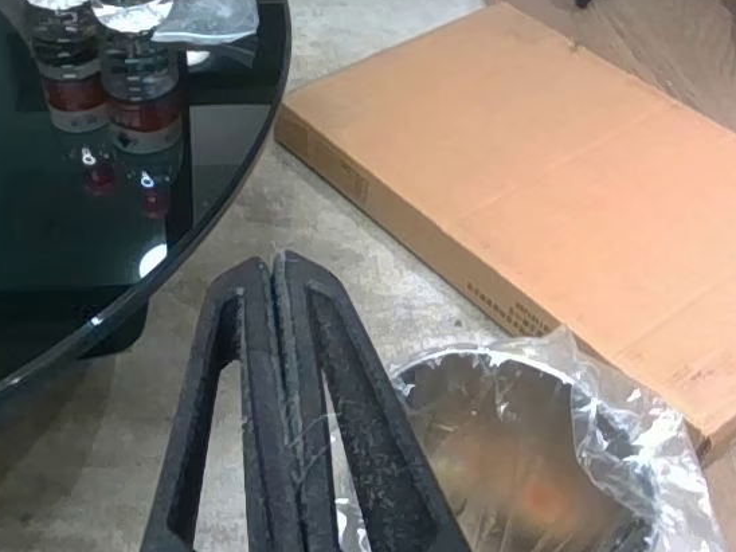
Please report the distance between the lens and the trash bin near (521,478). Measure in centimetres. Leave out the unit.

68.2

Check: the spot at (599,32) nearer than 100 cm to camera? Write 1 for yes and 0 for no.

0

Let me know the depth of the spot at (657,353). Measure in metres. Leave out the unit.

1.055

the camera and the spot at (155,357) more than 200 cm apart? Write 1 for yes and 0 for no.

0

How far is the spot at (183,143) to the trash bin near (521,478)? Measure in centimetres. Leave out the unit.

35.8

